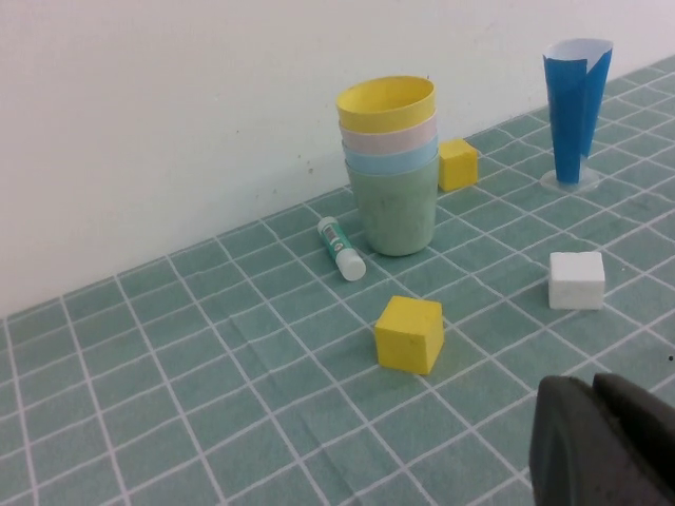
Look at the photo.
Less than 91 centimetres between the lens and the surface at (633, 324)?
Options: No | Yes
Yes

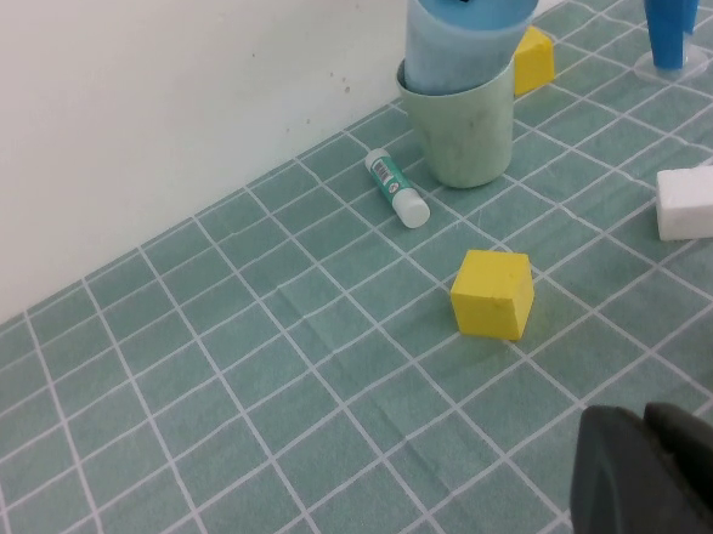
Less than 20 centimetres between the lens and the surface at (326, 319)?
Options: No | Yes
No

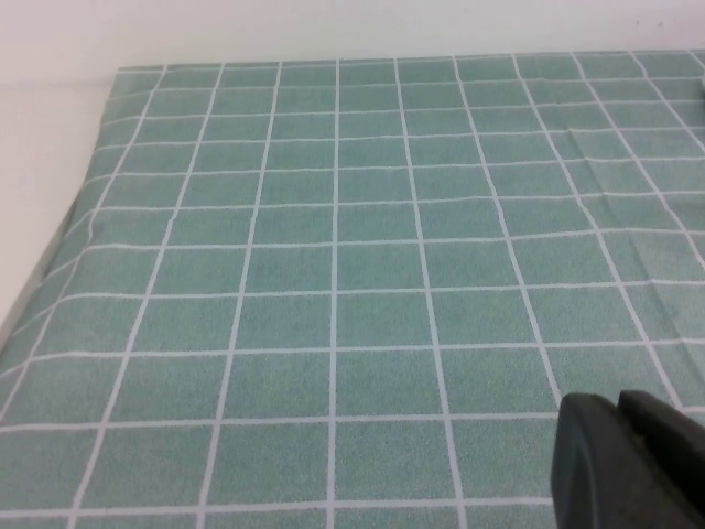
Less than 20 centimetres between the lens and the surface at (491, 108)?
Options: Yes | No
No

